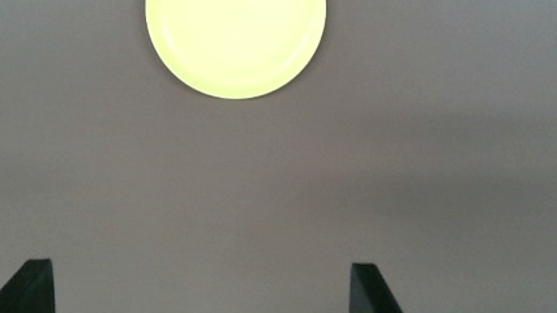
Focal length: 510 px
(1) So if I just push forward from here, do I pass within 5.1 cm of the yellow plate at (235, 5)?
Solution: no
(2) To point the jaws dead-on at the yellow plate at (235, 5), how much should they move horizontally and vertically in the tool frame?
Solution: 0.9 cm right, 10.7 cm up
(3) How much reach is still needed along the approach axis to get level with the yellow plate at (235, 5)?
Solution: approx. 37.8 cm
